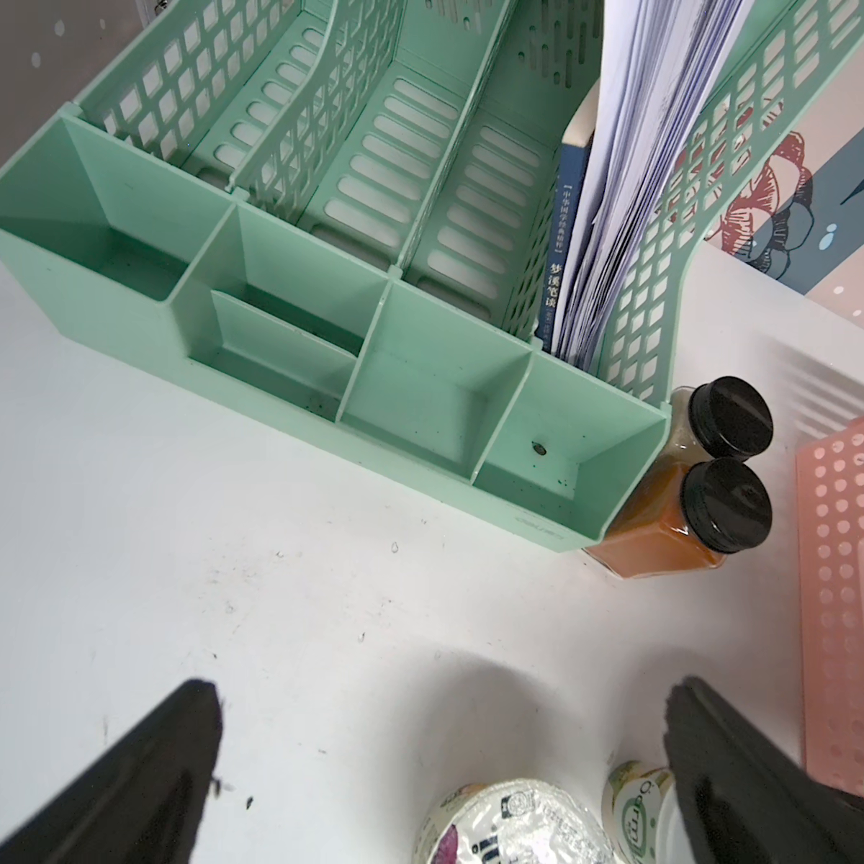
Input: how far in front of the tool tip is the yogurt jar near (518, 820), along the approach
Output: 0.051 m
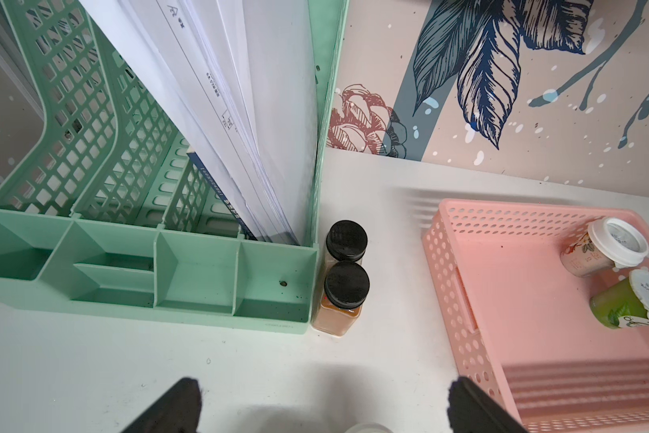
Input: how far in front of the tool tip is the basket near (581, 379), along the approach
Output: 0.170 m
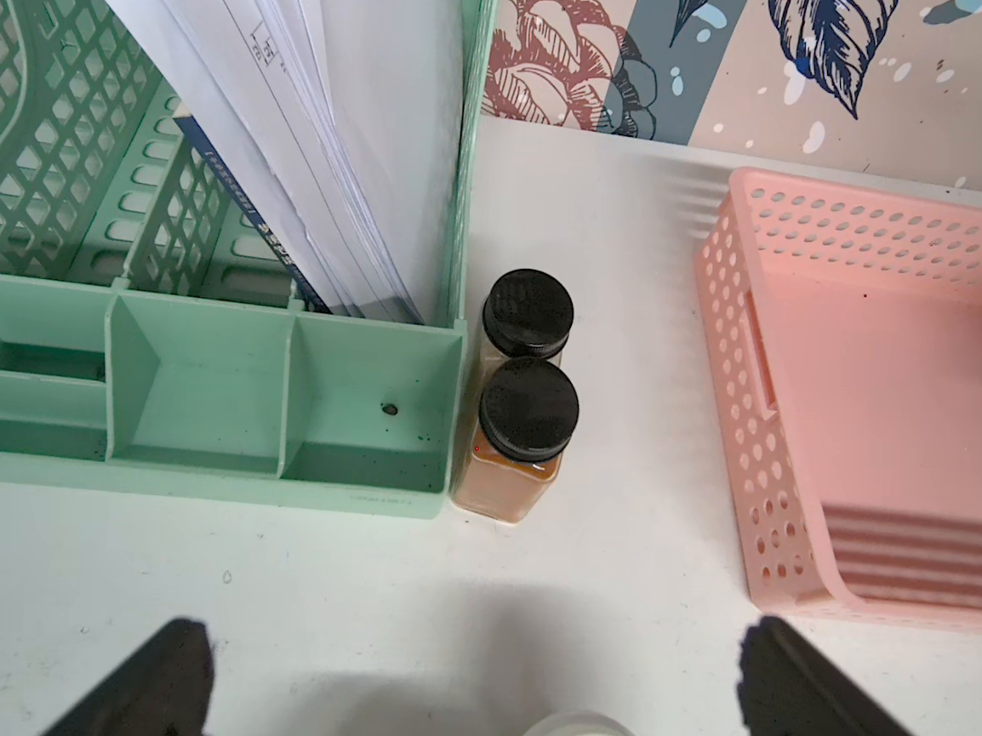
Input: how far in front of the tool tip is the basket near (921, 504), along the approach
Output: 0.212 m
